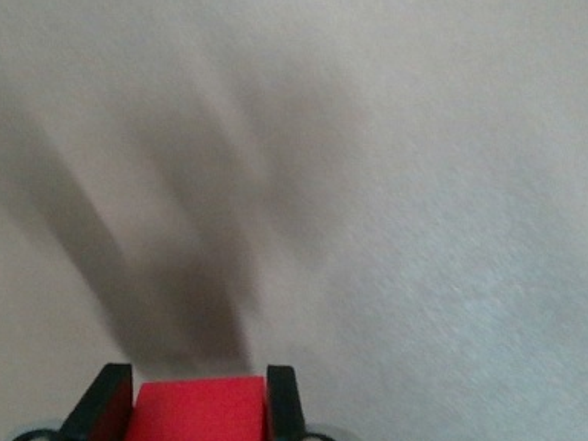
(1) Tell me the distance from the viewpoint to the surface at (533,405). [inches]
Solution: Looks like 7.1 inches.
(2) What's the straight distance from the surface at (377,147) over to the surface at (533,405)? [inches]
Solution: About 3.5 inches.
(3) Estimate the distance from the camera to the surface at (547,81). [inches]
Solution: Close to 5.9 inches.
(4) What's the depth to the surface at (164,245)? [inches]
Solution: I'd say 6.7 inches.
